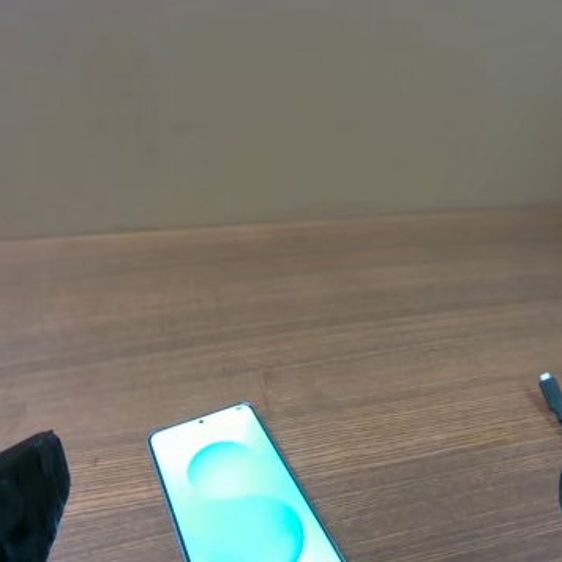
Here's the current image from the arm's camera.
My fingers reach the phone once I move 0.042 meters to the left, 0.162 meters down and 0.119 meters forward.
